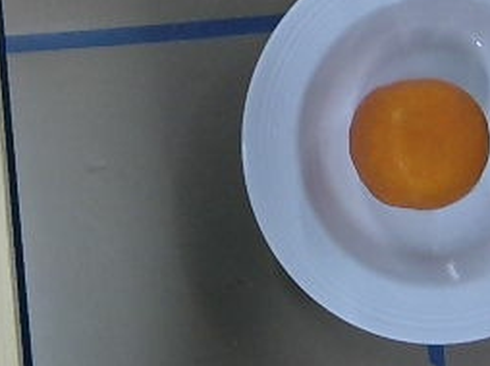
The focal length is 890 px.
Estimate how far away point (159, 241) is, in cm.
51.7
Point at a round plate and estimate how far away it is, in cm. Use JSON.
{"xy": [463, 12], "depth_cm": 50.6}
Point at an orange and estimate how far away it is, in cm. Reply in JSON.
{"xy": [417, 131], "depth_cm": 45.5}
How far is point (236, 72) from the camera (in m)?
0.518
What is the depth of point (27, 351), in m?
0.513
